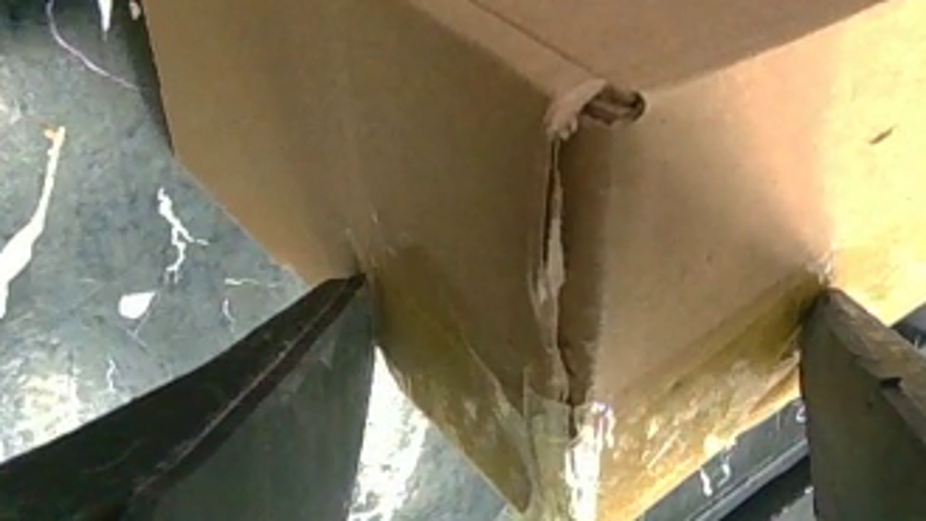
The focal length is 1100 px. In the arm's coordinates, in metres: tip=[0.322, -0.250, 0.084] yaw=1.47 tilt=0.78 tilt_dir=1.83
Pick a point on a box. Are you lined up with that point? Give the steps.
Box: pixel (609, 49)
Spot straight below the gripper: (578, 301)
Offset right in the image ≈ -0.012 m, ignoring height (the point only appears right of the landing spot because of the viewpoint)
Offset up in the image ≈ 0.052 m
Image right, in the arm's axes = (cos(yaw), sin(yaw)) = (cos(1.47), sin(1.47)) = (0.101, 0.995)
Image up, in the arm's axes = (-sin(yaw), cos(yaw)) = (-0.995, 0.101)
Move = offset right × image right + offset up × image up = -0.012 × (0.101, 0.995) + 0.052 × (-0.995, 0.101) = (-0.053, -0.007) m
Goal = tip + move = (0.322, -0.250) + (-0.053, -0.007) = (0.269, -0.257) m
Length of the move = √((-0.053)² + (-0.007)²) = 0.053 m
Lined up (within 0.02 m)? 0.053 ≥ 0.02, so no
